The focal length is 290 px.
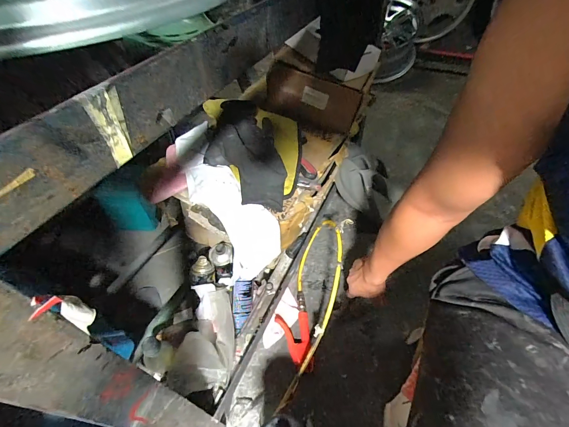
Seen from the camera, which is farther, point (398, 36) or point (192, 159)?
point (398, 36)

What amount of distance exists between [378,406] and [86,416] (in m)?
0.59

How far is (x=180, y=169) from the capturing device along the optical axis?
52.9 cm

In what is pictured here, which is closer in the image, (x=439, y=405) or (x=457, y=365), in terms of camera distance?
(x=439, y=405)

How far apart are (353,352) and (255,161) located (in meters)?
0.51

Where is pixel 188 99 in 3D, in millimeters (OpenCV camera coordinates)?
(-72, -85, 213)

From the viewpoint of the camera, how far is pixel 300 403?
23.70 inches

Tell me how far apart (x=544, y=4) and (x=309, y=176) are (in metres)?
0.42

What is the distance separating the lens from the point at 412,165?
110.7cm

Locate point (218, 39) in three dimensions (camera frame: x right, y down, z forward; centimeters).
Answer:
(-5.1, -13.4, 22.1)

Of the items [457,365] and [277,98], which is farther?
[277,98]

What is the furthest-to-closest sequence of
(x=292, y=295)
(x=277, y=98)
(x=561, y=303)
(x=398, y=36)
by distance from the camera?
(x=398, y=36) > (x=292, y=295) > (x=277, y=98) > (x=561, y=303)

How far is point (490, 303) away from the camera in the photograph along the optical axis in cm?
31.2

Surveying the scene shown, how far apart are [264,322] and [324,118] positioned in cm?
48.6

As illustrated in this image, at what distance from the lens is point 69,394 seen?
0.20 m

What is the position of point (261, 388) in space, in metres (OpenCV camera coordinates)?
(-0.050, 0.386, 0.630)

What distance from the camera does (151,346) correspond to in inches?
20.36

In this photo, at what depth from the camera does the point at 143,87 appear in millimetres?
176

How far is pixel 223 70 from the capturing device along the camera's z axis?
238 mm

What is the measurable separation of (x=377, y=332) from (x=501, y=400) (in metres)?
0.52

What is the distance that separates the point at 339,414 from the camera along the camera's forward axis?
602mm

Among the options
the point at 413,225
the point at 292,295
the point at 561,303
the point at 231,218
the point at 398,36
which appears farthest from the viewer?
the point at 398,36

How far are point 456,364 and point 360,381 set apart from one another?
438 mm
